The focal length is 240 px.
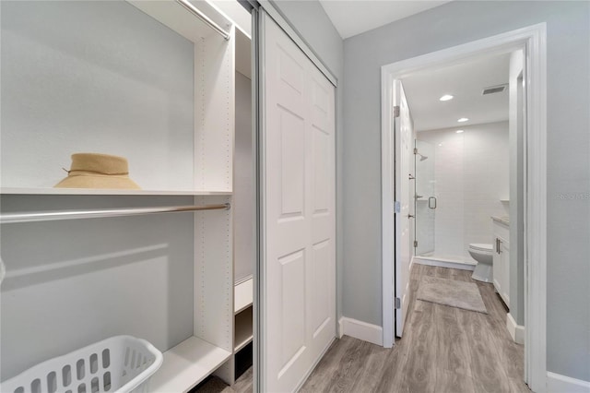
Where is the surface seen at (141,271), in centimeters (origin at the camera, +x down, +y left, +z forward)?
(42, 87, 135)

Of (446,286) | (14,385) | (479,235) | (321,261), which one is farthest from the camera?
(479,235)

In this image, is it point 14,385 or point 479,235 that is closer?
point 14,385

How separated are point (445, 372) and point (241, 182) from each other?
6.62 feet

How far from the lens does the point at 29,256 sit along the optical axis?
3.21 feet

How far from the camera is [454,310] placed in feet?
8.18

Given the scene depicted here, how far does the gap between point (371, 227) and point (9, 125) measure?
2123 mm

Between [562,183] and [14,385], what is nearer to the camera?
[14,385]

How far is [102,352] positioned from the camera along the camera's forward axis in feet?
3.85

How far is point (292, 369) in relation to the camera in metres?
1.38

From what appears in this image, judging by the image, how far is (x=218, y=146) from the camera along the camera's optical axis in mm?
1508

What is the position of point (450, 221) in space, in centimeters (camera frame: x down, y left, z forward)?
(49, -303, 464)

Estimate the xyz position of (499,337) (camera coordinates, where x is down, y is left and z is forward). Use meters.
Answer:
(1.18, -1.72, 2.00)

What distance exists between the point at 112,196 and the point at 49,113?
43 cm

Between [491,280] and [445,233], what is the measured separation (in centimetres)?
143

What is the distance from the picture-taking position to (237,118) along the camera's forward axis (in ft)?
6.38

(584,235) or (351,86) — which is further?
(351,86)

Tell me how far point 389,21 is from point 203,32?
56.7 inches

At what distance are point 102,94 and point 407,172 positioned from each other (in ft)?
7.93

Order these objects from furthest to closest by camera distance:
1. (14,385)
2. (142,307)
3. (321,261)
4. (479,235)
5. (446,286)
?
(479,235) > (446,286) > (321,261) > (142,307) > (14,385)

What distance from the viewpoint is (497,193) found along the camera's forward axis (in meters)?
4.26

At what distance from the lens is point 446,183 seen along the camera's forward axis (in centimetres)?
468

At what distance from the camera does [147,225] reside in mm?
1378
